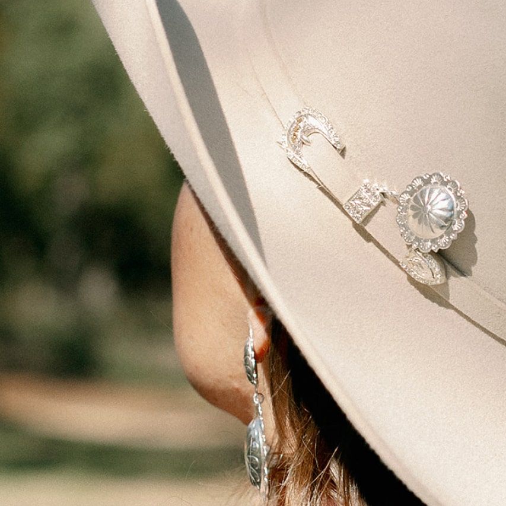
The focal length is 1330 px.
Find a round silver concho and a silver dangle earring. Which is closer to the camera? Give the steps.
Round silver concho: pixel (432, 212), depth ~ 41.9 cm
Silver dangle earring: pixel (255, 427), depth ~ 46.9 cm
Depths: 41.9 < 46.9
Closer to the camera: round silver concho
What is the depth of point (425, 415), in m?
0.42
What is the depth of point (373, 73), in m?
0.43
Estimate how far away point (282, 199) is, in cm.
44.1
